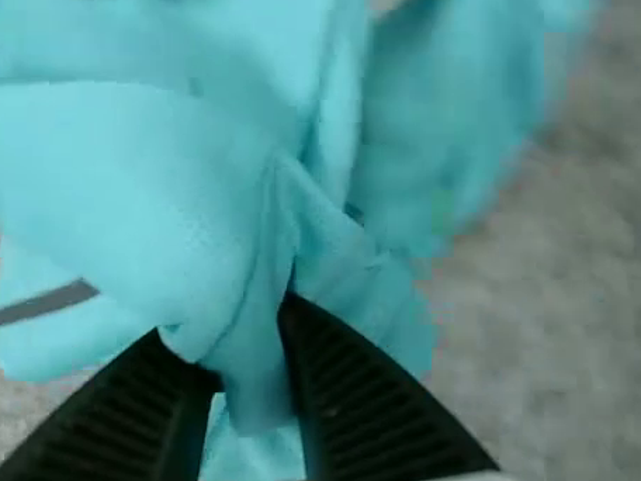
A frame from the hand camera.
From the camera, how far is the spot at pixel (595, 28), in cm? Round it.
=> 18
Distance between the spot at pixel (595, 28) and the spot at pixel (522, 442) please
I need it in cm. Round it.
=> 14
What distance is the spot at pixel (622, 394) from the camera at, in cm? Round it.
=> 23
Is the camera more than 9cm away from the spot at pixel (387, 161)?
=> yep
